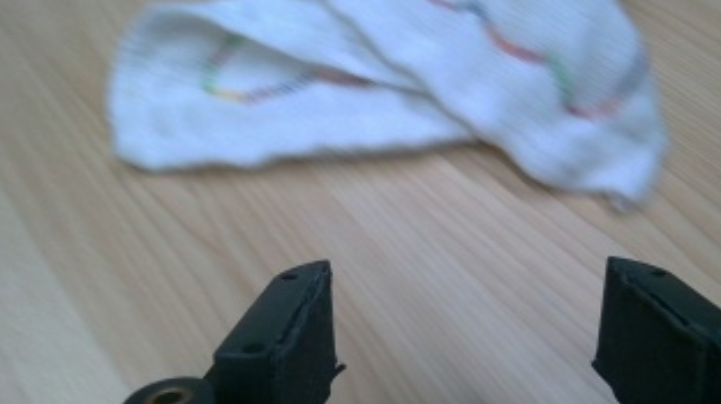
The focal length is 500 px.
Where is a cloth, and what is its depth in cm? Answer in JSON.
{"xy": [400, 75], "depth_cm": 16.4}
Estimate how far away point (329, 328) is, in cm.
9.9
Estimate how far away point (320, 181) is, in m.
0.162
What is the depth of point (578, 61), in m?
0.171
